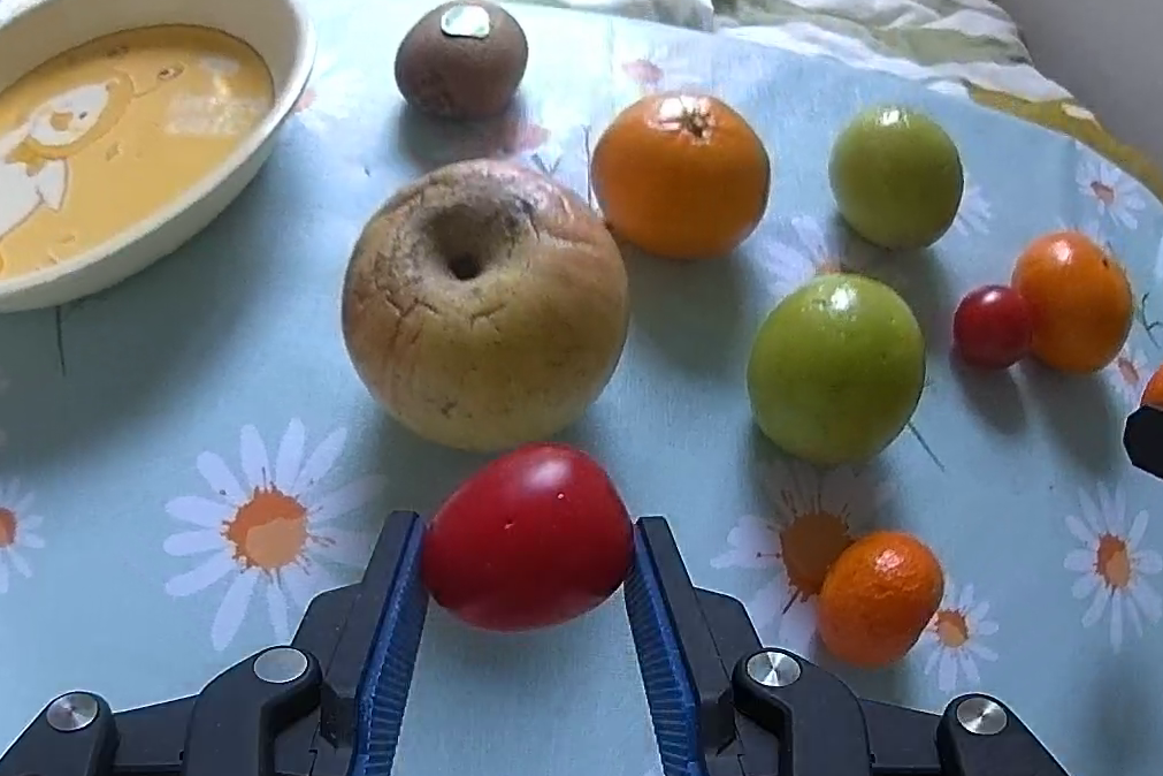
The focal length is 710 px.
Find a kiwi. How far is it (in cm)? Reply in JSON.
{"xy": [463, 44], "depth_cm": 24.4}
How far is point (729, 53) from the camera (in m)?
0.319
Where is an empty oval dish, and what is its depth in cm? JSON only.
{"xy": [92, 134], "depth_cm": 24.4}
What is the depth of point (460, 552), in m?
0.106
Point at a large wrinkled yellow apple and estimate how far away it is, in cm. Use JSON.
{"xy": [486, 320], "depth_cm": 15.1}
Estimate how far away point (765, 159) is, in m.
0.216
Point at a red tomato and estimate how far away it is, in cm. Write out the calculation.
Position in the image: (529, 537)
Edge pixels: (431, 594), (618, 494)
Apparent size = sqrt((618 - 431)^2 + (594 - 494)^2) = 212 px
Physical size: about 3.4 cm
Depth = focal length * physical size / apparent size = 710 * 3.4 / 212 = 11.4 cm
